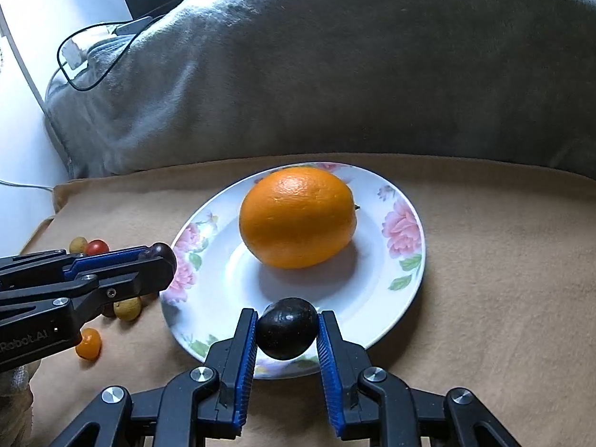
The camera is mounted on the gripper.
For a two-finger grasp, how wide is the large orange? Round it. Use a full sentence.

In reality, the large orange is 7 centimetres wide.

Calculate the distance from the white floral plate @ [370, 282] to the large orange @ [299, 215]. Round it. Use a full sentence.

The distance separating the white floral plate @ [370, 282] and the large orange @ [299, 215] is roughly 6 centimetres.

